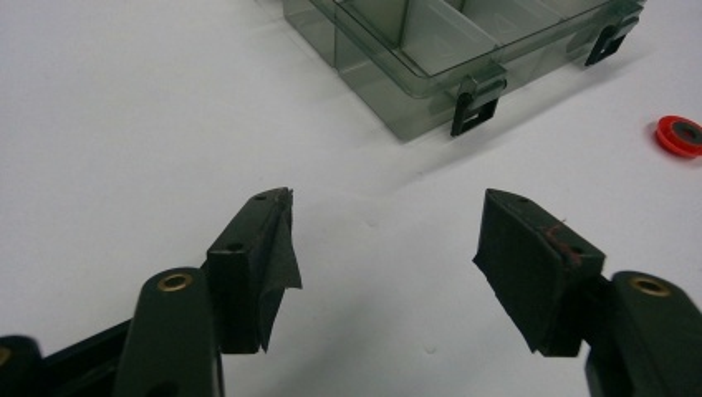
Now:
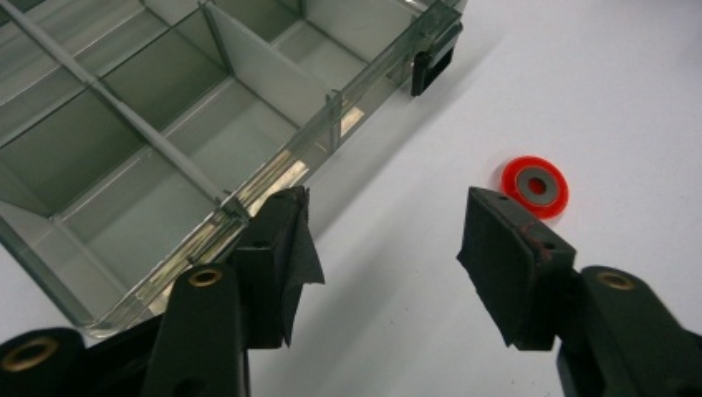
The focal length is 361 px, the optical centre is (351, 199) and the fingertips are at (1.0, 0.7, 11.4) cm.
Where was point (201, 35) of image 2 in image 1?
out of view
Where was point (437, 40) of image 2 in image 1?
[624, 20]
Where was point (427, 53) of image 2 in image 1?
[615, 27]
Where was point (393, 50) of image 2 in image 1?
[588, 16]
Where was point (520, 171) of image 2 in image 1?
[673, 122]
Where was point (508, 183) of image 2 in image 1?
[664, 128]
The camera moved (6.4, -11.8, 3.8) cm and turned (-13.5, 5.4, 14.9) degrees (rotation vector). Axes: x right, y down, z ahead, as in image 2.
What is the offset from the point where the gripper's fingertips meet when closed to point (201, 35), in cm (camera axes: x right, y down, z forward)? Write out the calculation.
Same point in image 1: out of view, so can't triangulate
Depth by eye ≈ 13.8 cm
Right of the camera = (x - centre x) * depth / focal length = (201 - 351) * 13.8 / 361 = -5.7 cm
Down from the camera = (y - centre y) * depth / focal length = (35 - 199) * 13.8 / 361 = -6.3 cm
Offset = (right, down, depth) - fingertips = (-5.7, -6.3, 13.8) - (1.0, 0.7, 11.4) = (-6.7, -7.0, 2.4) cm
Between the fingers? no
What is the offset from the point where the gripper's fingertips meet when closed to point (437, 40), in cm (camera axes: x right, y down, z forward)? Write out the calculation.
Same point in image 1: (624, 20)
Lens distortion: small
Corrected for the turn = (624, 20) rotated by (13.5, -5.4, -14.9) degrees = (546, -158)
Disparity in y = -158 - 40 = -198 px
Pixels from centre = -158 - 199 = -357 px
Depth = (focal length * move down - pixels from centre * move ahead) / disparity = (361 * (-11.8) - (-357) * 3.8) / (-198) = (-4259.8 - (-1356.6)) / (-198) = -2903.2 / (-198) = 14.7 cm
Right of the camera = (x - centre x) * depth / focal length = (437 - 351) * 14.7 / 361 = 3.5 cm
Down from the camera = (y - centre y) * depth / focal length = (40 - 199) * 14.7 / 361 = -6.5 cm
Offset = (right, down, depth) - fingertips = (3.5, -6.5, 14.7) - (1.0, 0.7, 11.4) = (2.5, -7.2, 3.3) cm
Between the fingers? no
